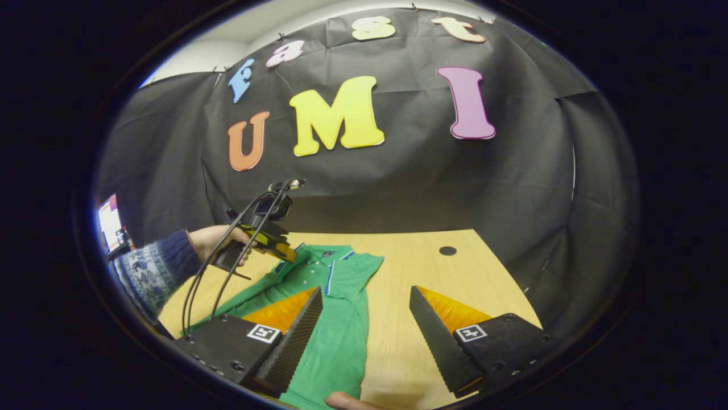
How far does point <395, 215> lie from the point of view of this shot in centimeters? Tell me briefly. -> 63.0 cm from the camera.
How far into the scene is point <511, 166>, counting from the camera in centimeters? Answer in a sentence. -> It's 44.4 cm away.
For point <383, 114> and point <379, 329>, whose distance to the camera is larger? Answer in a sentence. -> Point <383, 114> is further away.
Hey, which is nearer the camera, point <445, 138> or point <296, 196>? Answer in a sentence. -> Pretty sure it's point <445, 138>.
